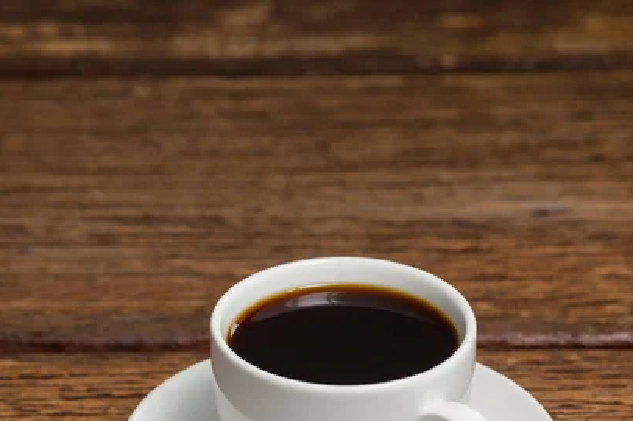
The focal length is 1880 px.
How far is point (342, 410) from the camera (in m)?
0.588
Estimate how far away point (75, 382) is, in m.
0.740
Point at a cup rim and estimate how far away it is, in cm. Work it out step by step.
Pixel: (354, 387)
Opposite edges: (211, 331), (476, 331)
Size in the image = 476 - 211 = 265 px
True size ≈ 8.7 cm
Distance from the camera = focal length × true size / size in the image = 1880 × 8.7 / 265 = 61.7 cm
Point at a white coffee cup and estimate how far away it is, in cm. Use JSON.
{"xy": [354, 420], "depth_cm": 58.9}
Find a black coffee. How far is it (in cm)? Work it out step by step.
Pixel: (343, 334)
Opposite edges: (229, 334), (457, 336)
Size in the image = √((457 - 229)² + (336 - 334)²) = 228 px
True size ≈ 7.7 cm
Distance from the camera = focal length × true size / size in the image = 1880 × 7.7 / 228 = 63.5 cm
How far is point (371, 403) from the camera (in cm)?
58.6
